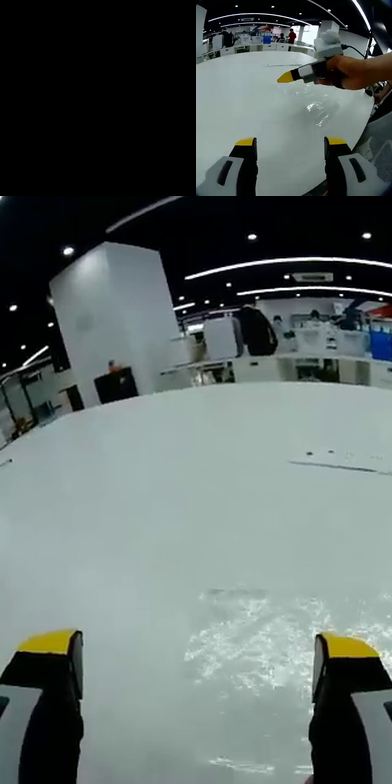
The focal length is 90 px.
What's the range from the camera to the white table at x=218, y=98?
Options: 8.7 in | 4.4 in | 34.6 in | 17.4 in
8.7 in
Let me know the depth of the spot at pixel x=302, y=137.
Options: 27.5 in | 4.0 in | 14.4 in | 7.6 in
7.6 in
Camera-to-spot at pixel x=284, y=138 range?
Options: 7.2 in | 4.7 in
7.2 in
